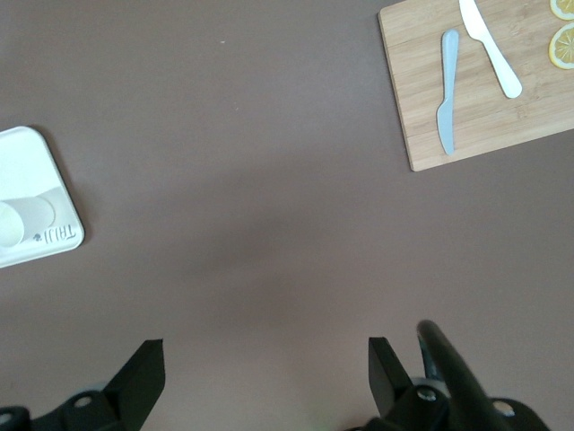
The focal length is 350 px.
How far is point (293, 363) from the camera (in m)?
0.66
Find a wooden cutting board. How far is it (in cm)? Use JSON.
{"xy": [493, 121], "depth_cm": 51.1}
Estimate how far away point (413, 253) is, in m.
0.59
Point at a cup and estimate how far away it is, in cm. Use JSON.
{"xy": [24, 215], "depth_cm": 54.1}
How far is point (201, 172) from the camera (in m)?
0.57
